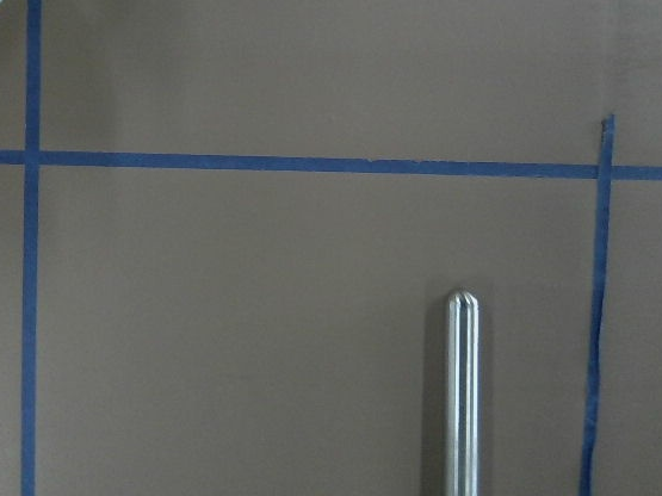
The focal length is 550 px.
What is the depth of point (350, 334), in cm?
39.3
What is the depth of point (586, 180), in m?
0.392
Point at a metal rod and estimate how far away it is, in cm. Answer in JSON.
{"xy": [464, 305], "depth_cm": 39.0}
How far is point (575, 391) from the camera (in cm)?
39.7
